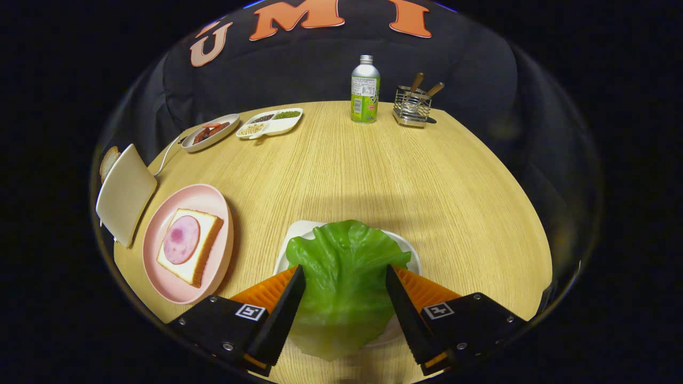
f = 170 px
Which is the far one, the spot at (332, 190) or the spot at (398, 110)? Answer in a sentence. Of the spot at (332, 190) and the spot at (398, 110), the more distant from the viewpoint is the spot at (398, 110).
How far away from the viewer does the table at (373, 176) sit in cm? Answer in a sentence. From where the picture was taken, the table at (373, 176) is about 25.6 cm away.
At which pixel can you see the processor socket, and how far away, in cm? I don't see the processor socket anywhere in the frame.
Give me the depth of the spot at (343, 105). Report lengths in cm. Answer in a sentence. Relative to the camera, the spot at (343, 105) sits at a depth of 48.0 cm.
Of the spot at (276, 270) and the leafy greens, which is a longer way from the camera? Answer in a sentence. Measured from the camera, the farther of the spot at (276, 270) and the leafy greens is the spot at (276, 270).
